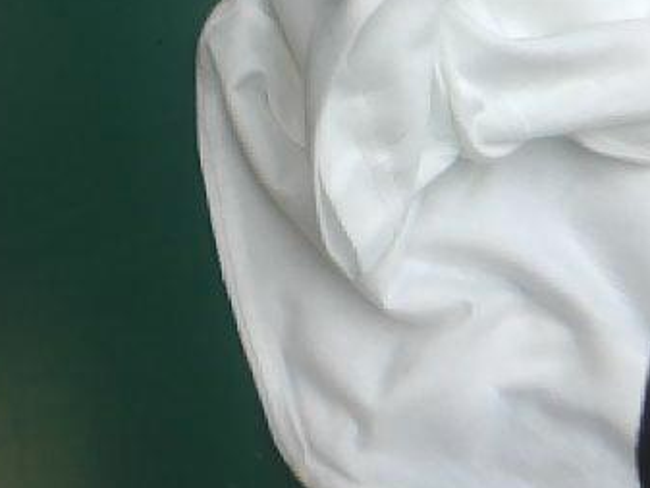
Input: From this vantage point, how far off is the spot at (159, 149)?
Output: 33.6 centimeters
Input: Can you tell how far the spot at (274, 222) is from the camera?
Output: 32.9 centimeters
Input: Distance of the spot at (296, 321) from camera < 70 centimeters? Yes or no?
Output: yes
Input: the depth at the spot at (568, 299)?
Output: 30.3 centimeters
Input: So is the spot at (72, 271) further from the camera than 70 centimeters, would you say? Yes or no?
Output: no
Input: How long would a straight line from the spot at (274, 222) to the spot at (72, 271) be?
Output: 7.4 centimeters
